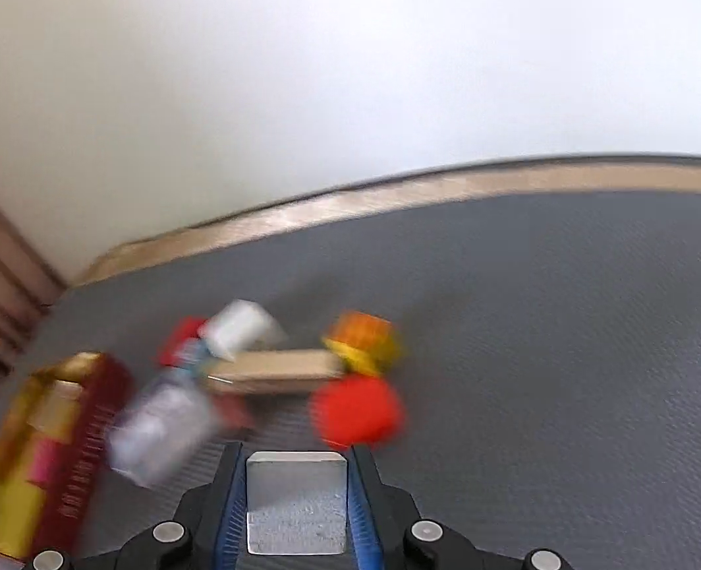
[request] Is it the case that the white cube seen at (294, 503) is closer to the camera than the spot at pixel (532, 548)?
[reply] yes
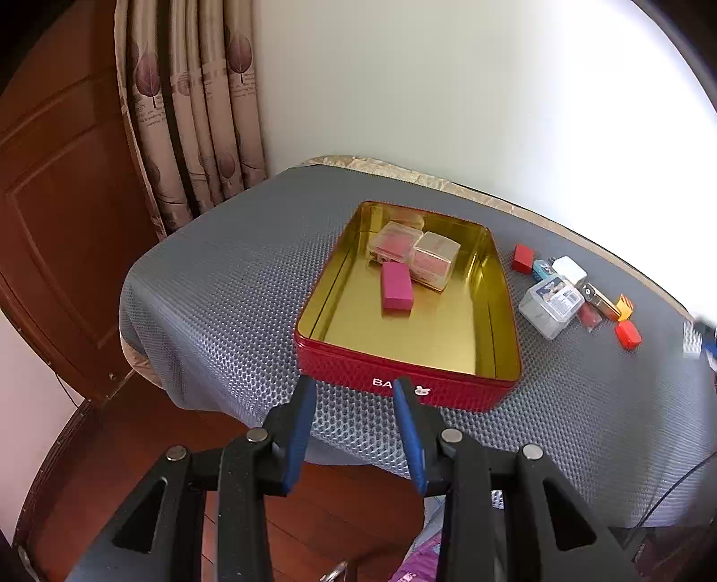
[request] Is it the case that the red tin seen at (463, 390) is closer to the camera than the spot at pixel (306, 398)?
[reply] no
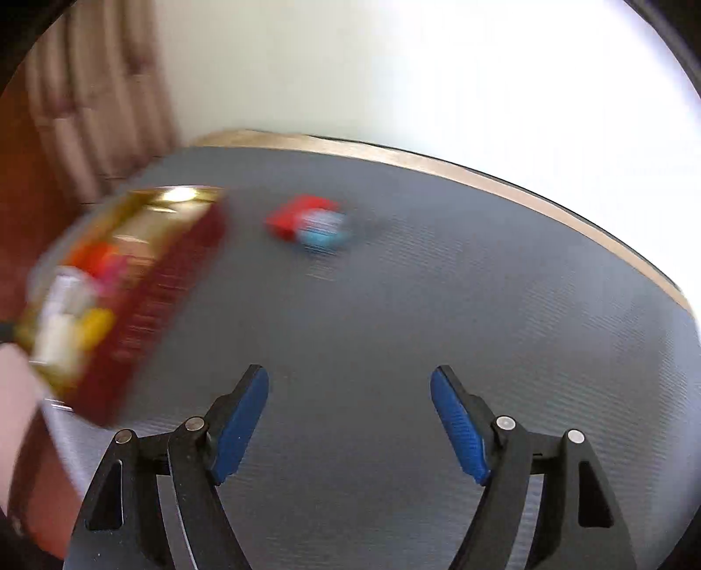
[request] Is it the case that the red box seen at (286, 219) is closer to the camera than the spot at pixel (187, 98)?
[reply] yes
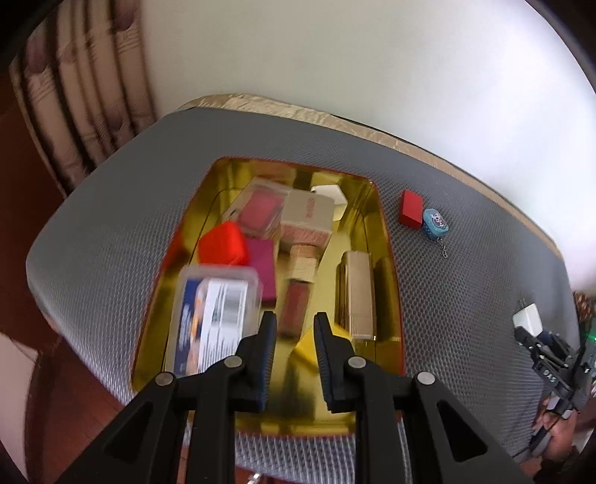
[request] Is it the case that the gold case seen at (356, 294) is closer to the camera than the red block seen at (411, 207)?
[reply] yes
